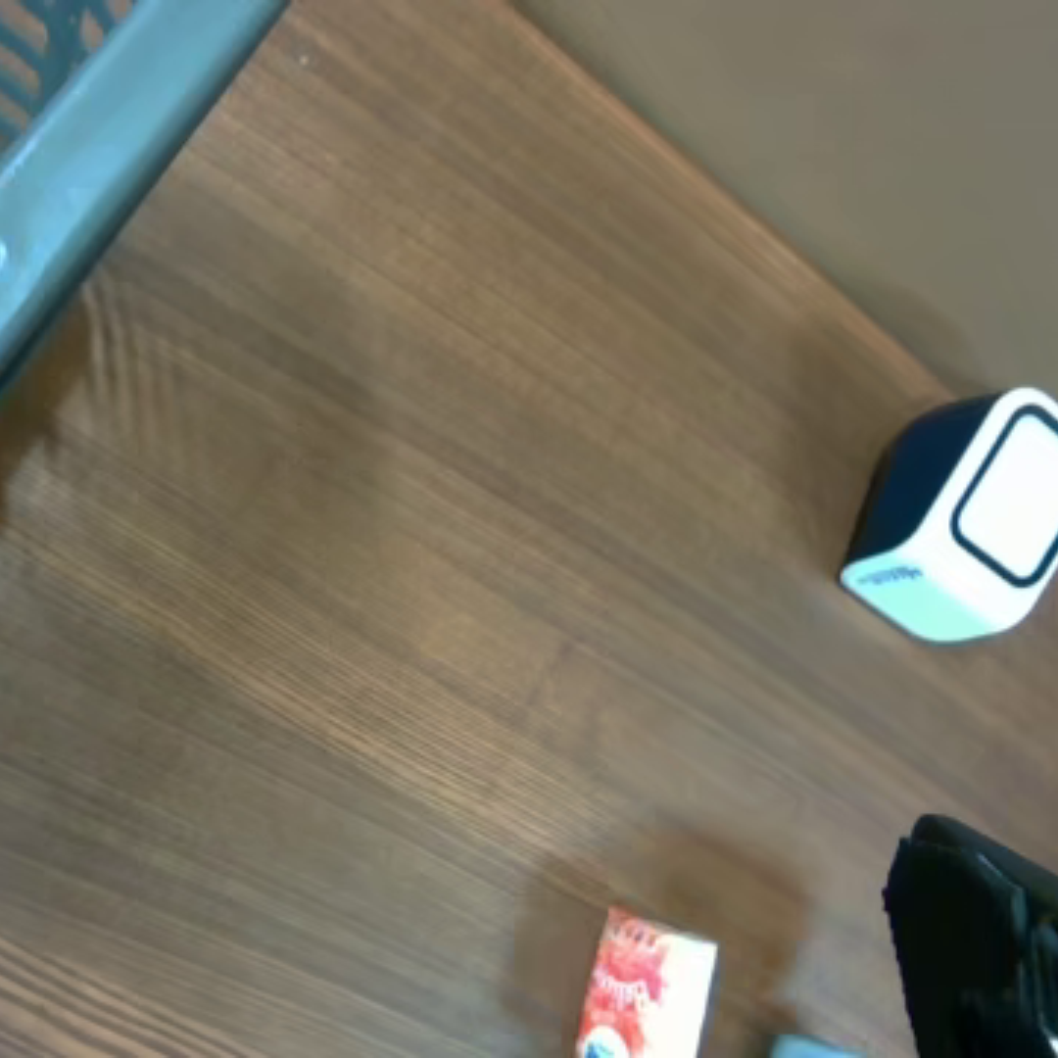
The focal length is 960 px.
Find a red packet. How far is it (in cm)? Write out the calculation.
Location: (650, 974)
Edge pixels: (592, 981), (707, 1004)
Size in pixels = √((707 - 592)² + (1004 - 981)²) = 117 px
Actual size ≈ 5.1 cm
Distance = focal length · actual size / size in pixels = 960 · 5.1 / 117 = 41.8 cm
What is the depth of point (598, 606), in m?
0.475
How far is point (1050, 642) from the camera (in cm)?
59.7
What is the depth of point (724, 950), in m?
0.475
